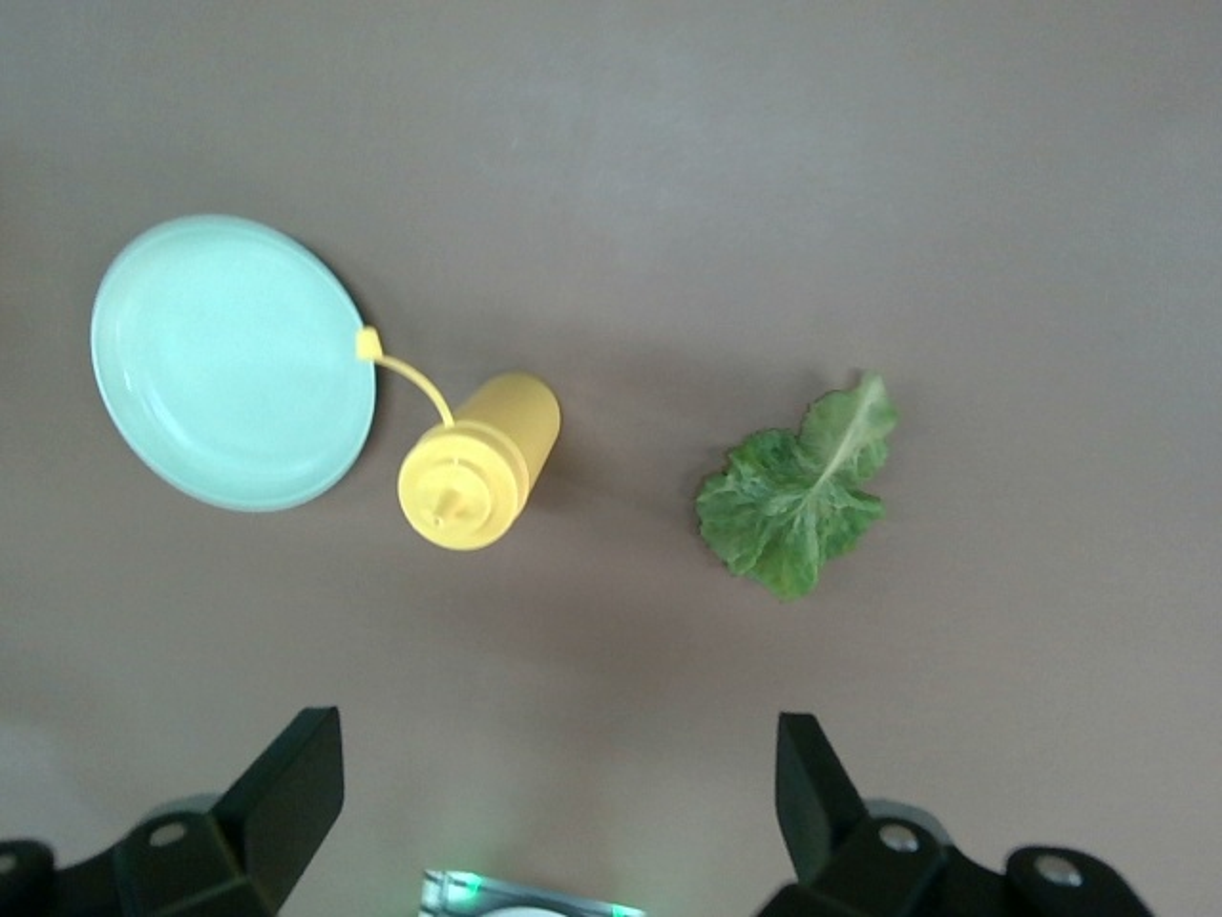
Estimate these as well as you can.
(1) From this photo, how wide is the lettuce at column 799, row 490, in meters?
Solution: approximately 0.105 meters
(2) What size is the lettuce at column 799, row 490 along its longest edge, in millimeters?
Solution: approximately 160 millimeters
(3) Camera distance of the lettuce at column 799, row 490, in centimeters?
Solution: approximately 51.1 centimeters
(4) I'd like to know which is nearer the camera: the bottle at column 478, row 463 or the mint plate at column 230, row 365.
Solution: the bottle
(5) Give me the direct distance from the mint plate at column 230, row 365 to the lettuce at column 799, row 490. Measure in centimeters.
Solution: approximately 41.0 centimeters
